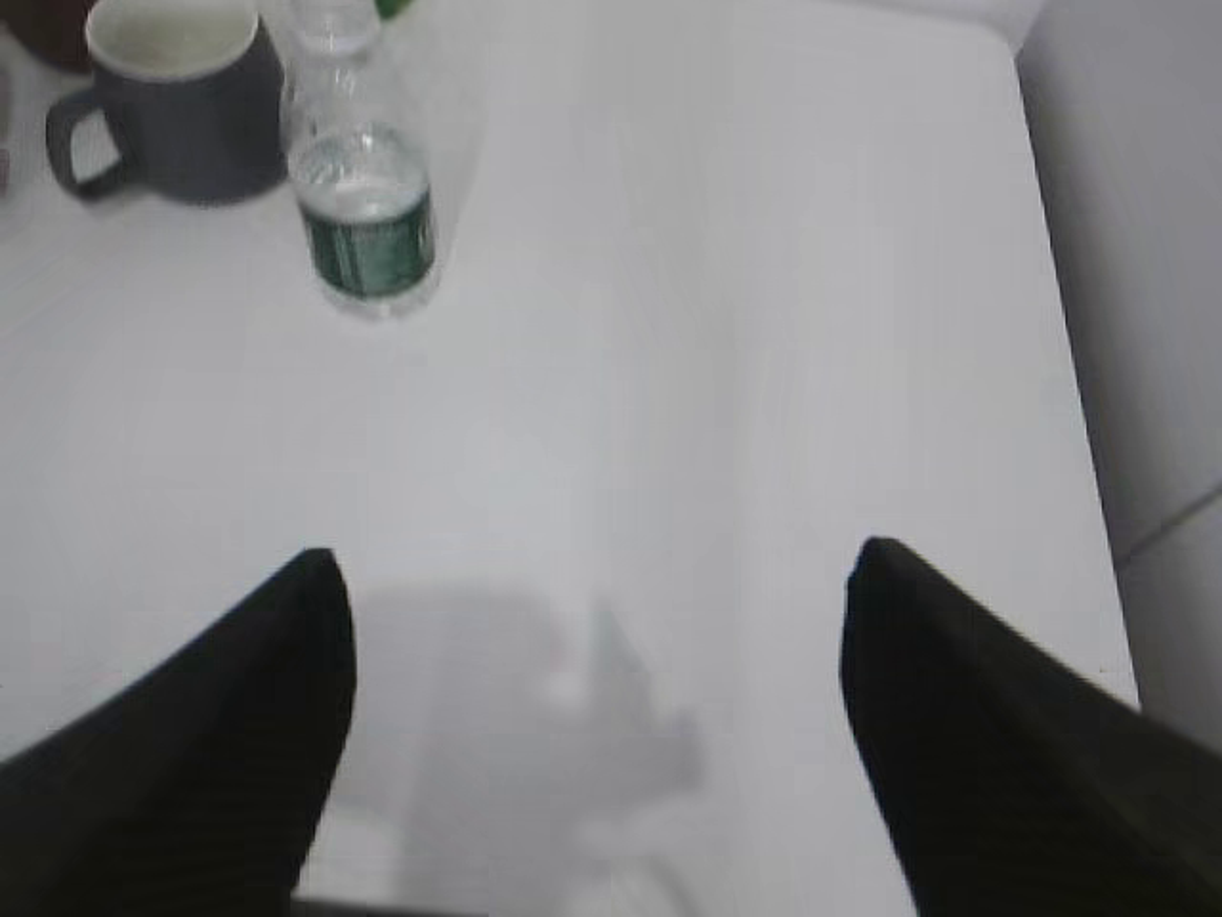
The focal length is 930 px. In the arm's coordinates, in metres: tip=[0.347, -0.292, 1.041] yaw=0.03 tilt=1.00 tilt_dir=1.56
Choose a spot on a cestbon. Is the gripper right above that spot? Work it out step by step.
Cestbon: at (369, 211)
Where the gripper would land: (554, 888)
Error right in the image ≈ -0.086 m
Error up in the image ≈ 0.262 m
Image right, in the arm's axes = (cos(yaw), sin(yaw)) = (cos(0.03), sin(0.03)) = (1.000, 0.030)
Image up, in the arm's axes = (-sin(yaw), cos(yaw)) = (-0.030, 1.000)
Move = error right × image right + error up × image up = -0.086 × (1.000, 0.030) + 0.262 × (-0.030, 1.000) = (-0.094, 0.259) m
Goal = tip + move = (0.347, -0.292) + (-0.094, 0.259) = (0.253, -0.033) m
Distance to move = √((-0.094)² + 0.259²) = 0.276 m
Lined up (within 0.02 m)? 0.276 ≥ 0.02, so no
